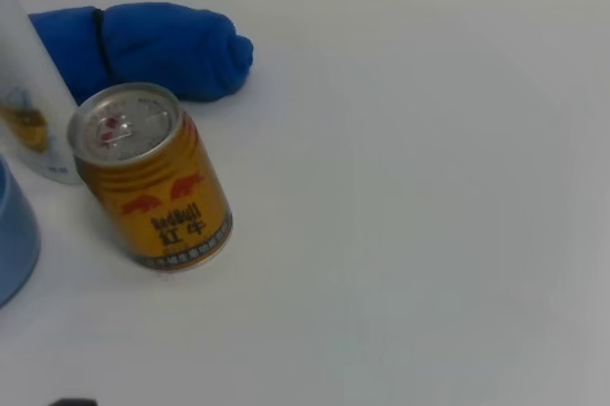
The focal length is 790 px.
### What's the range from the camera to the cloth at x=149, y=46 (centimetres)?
About 51.5 centimetres

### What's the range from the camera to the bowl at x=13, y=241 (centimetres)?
About 45.1 centimetres

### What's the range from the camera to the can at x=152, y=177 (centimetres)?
About 41.3 centimetres

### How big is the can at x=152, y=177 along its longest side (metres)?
About 0.108 metres

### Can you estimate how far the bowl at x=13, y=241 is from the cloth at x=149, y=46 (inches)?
About 6.0 inches

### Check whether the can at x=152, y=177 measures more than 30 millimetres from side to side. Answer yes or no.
Yes

